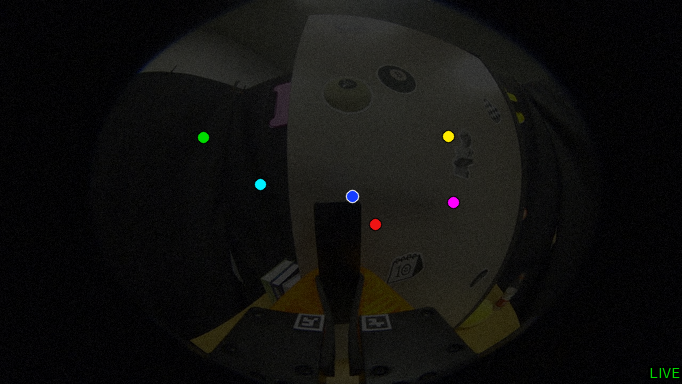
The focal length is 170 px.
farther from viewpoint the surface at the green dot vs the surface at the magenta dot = surface at the green dot
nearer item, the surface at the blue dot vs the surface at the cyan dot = surface at the blue dot
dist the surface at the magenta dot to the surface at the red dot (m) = 0.09
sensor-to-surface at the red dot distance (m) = 0.16
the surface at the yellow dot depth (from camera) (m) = 0.15
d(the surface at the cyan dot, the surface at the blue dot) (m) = 0.60
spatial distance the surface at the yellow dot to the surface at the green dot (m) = 0.83
